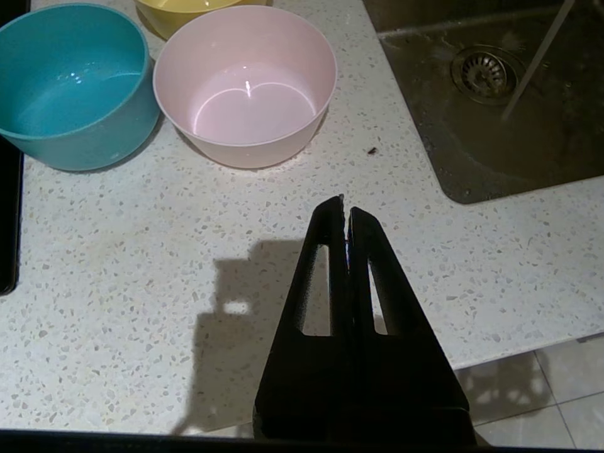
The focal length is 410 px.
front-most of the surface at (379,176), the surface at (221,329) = The surface at (221,329)
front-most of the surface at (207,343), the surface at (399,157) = The surface at (207,343)
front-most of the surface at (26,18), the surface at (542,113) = The surface at (26,18)
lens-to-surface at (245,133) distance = 298 mm
